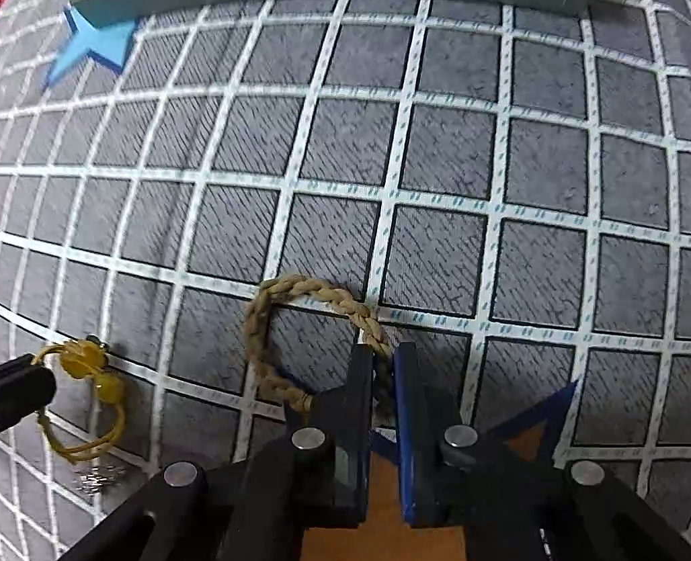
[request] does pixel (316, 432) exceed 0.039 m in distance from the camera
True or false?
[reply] True
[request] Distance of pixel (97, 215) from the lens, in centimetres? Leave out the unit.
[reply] 18.3
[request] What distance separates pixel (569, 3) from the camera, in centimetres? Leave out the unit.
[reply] 14.3
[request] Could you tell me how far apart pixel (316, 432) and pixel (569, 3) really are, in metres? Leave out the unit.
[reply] 0.207
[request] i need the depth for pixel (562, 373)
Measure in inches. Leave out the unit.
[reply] 5.4
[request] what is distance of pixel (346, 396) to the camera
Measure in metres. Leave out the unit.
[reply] 0.093
